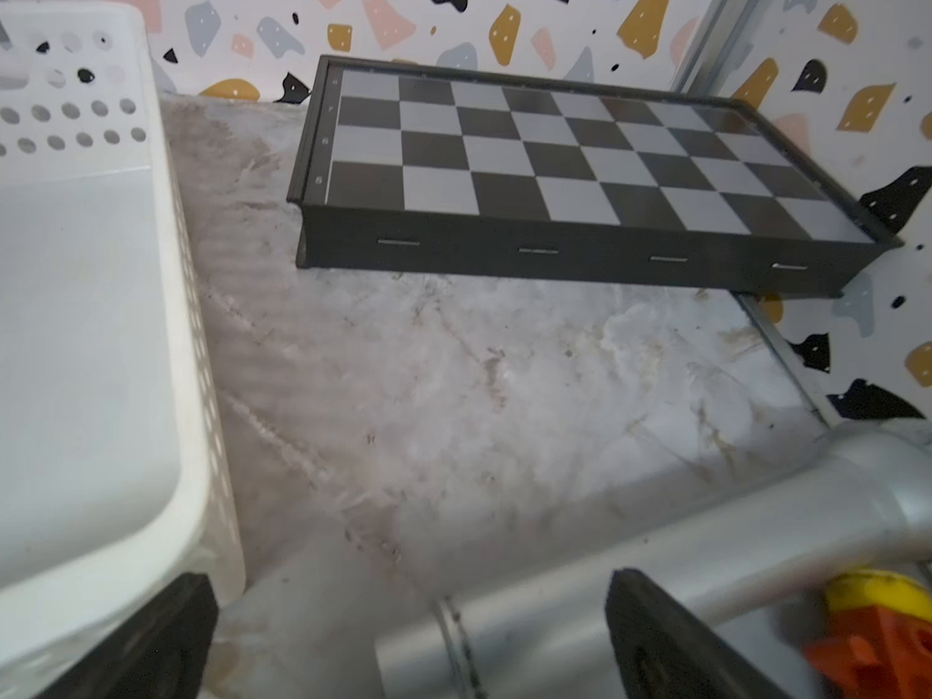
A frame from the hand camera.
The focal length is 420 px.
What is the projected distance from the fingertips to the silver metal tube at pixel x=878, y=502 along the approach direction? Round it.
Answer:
The silver metal tube at pixel x=878, y=502: 4 cm.
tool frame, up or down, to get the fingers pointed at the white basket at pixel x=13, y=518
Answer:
It's down.
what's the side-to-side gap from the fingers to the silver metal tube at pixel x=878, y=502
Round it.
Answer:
Close to 16 cm to the right.
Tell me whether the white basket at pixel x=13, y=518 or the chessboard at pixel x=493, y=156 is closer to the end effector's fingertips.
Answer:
The white basket sits closer.
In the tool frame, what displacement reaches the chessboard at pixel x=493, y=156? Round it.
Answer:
Shift 5 cm to the right, 8 cm up and 22 cm forward.
